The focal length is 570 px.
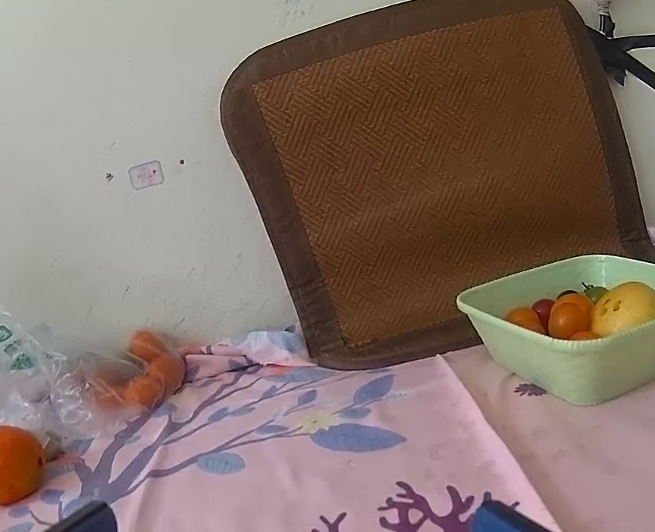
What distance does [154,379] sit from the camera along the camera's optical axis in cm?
53.2

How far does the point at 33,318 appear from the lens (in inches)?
23.06

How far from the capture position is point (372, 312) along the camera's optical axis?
57.5cm

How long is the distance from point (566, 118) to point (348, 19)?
0.240 metres

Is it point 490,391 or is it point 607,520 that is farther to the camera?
point 490,391

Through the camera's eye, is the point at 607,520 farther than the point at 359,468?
No

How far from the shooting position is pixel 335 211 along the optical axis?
56.3 cm

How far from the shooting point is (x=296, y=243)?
0.571 m

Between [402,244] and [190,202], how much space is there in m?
0.218

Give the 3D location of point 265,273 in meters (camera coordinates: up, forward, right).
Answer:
(-0.007, 0.588, -0.064)

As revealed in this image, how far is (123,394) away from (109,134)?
0.266m

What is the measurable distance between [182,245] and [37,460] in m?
0.266

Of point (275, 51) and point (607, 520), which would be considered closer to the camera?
point (607, 520)

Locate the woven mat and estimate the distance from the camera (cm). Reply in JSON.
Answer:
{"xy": [439, 173], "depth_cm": 55.2}

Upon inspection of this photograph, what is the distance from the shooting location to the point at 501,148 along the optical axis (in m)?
0.546

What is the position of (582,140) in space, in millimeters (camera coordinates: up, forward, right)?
(141, 541, 264)

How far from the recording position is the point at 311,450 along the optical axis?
375mm

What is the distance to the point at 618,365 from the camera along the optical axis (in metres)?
0.330
